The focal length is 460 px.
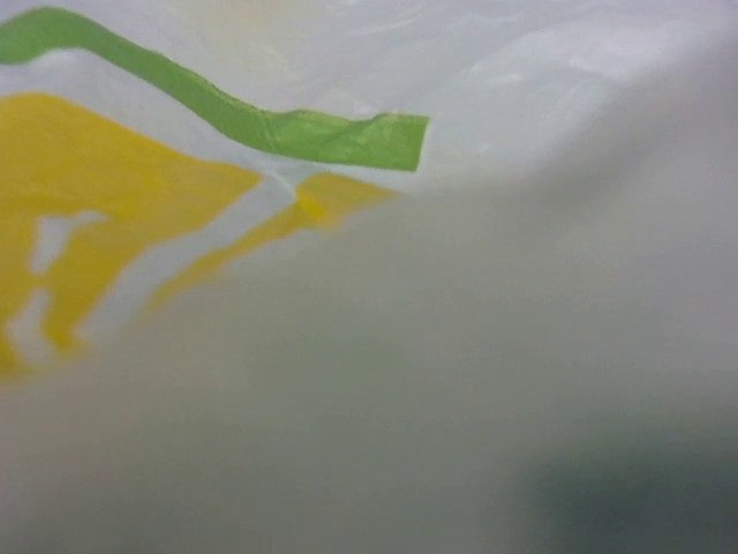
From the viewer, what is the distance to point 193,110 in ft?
0.640

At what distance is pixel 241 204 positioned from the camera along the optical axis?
19.2cm

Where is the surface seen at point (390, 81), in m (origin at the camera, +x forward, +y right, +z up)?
(0.197, 0.005, 0.088)

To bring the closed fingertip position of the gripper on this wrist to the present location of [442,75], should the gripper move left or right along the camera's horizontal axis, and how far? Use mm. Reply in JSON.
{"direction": "right", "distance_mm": 29}

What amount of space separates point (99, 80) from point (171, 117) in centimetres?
3.4

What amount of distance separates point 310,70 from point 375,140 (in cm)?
4.6

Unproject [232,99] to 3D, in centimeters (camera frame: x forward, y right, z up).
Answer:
(19.6, -6.3, 8.0)

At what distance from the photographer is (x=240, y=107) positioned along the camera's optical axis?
195 mm

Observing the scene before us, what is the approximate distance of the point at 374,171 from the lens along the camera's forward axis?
190 millimetres

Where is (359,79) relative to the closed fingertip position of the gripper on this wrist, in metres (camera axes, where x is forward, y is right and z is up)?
(0.048, -0.007, 0.107)

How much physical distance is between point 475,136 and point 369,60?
58mm

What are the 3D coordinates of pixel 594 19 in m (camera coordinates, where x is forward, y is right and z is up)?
(0.194, 0.094, 0.115)

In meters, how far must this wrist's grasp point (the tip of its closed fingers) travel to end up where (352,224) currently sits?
0.057

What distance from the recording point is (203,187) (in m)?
0.193

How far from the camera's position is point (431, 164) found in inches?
7.45

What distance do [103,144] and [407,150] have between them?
0.131 m

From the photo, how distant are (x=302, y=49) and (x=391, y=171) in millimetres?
72

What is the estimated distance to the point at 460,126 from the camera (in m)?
0.192

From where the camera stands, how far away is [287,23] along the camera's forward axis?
20.7 centimetres

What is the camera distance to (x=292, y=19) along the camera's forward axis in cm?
20.7

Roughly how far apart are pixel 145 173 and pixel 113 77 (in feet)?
0.145
